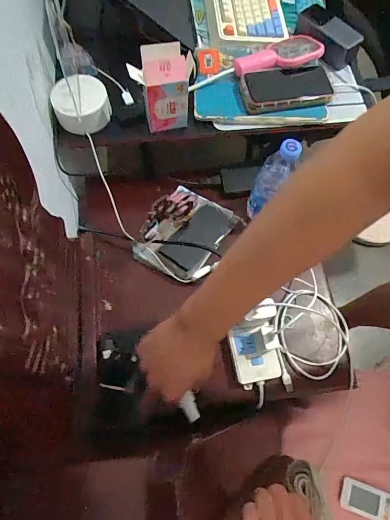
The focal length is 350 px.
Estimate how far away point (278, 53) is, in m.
0.629
